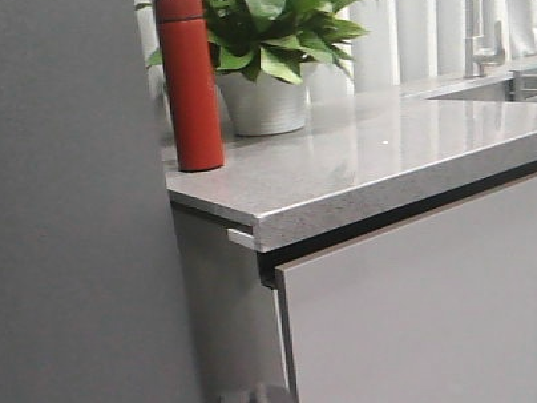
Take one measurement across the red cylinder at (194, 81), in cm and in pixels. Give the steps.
Real size ≈ 6.7 cm
Edges: (167, 86), (213, 79)
Size in pixels = √((213 − 167)² + (86 − 79)²) = 47 px
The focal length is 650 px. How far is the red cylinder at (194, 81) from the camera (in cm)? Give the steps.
Distance = focal length × real size ÷ size in pixels = 650 × 6.7 ÷ 47 = 92.7 cm
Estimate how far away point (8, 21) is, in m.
0.558
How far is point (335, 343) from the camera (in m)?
0.842
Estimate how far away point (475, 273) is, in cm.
98.1
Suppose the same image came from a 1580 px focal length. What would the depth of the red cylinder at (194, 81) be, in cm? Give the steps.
Distance = focal length × real size ÷ size in pixels = 1580 × 6.7 ÷ 47 = 225.2 cm
